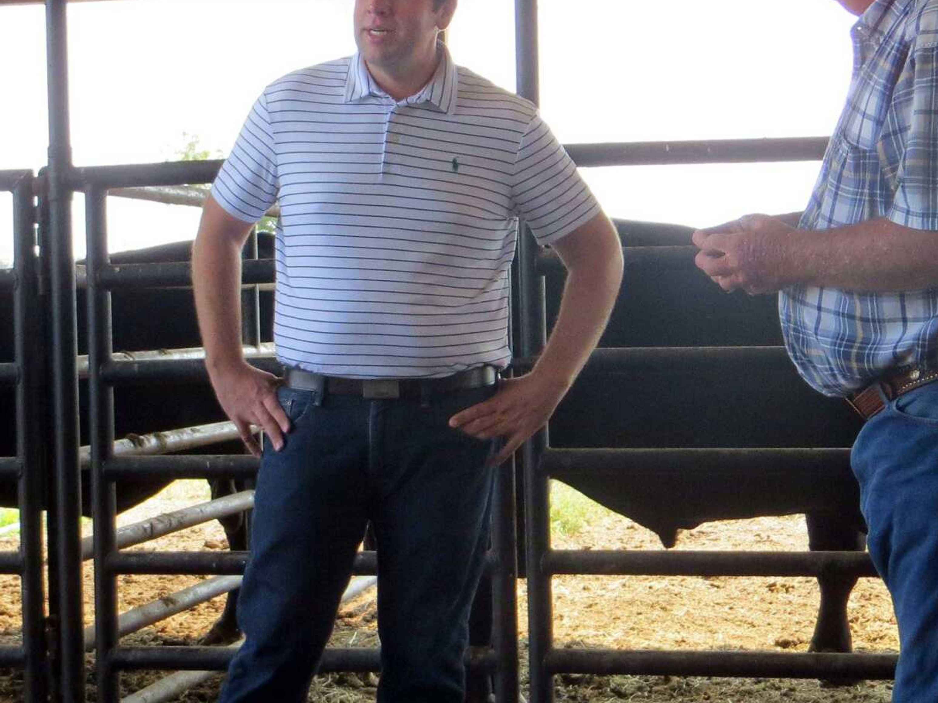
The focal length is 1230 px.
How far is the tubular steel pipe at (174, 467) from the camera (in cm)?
239.6
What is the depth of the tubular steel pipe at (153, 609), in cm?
293.4
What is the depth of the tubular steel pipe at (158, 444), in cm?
290.2
